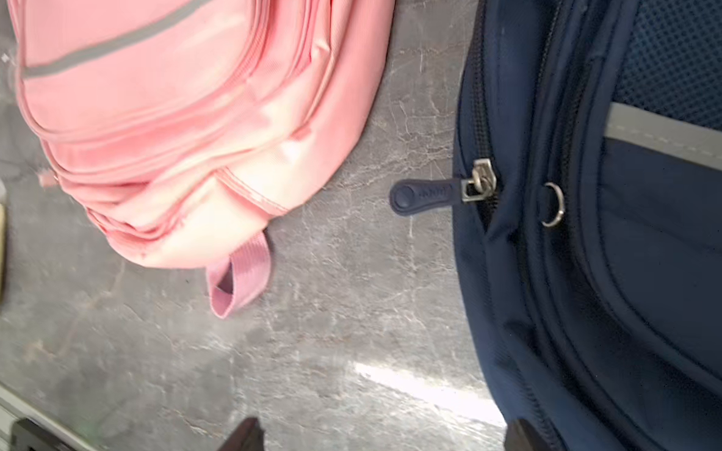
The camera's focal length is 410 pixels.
How far from the camera would you say the spot at [260, 348] is?
approximately 28.4 cm

From this vantage point, how far off is the spot at [160, 274]?
approximately 33.5 cm

Estimate depth: the spot at [570, 43].
approximately 15.1 cm

